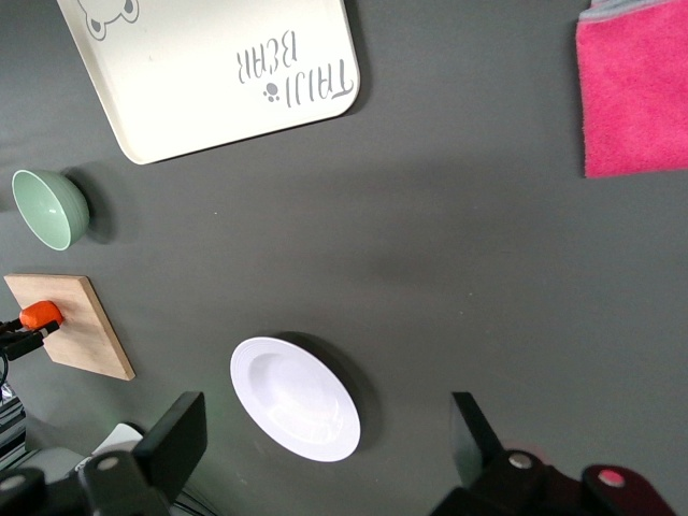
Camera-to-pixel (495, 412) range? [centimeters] 47.0
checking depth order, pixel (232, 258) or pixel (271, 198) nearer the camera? pixel (271, 198)
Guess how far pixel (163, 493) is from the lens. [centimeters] 11.8
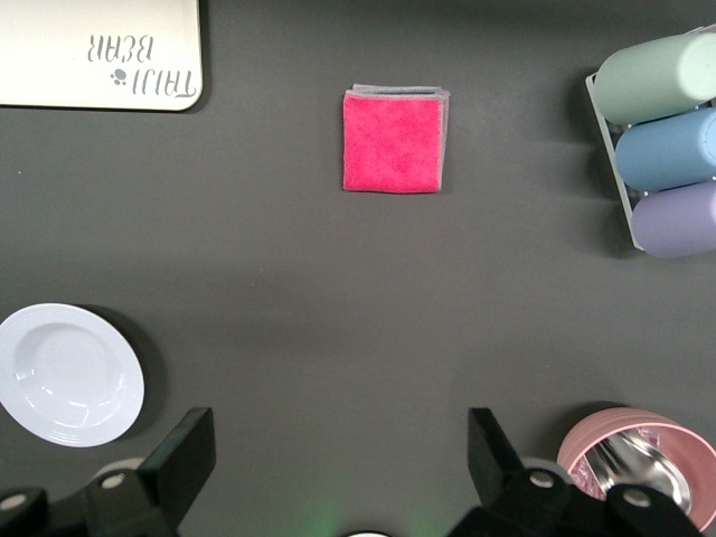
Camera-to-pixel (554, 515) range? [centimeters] 9.4
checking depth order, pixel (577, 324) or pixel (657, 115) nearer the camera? pixel (657, 115)
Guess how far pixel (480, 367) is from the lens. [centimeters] 59.4
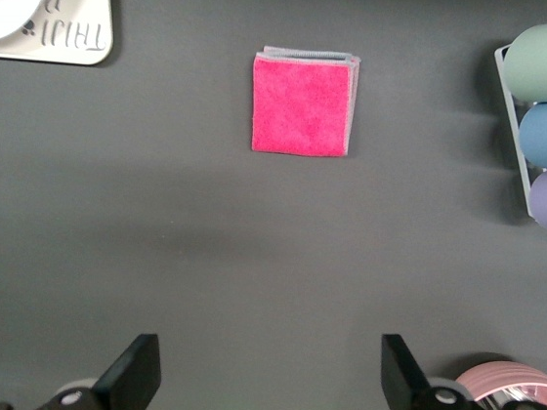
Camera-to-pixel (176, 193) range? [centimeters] 51.6
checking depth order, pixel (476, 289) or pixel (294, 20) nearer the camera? pixel (294, 20)
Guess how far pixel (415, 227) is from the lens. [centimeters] 50.2
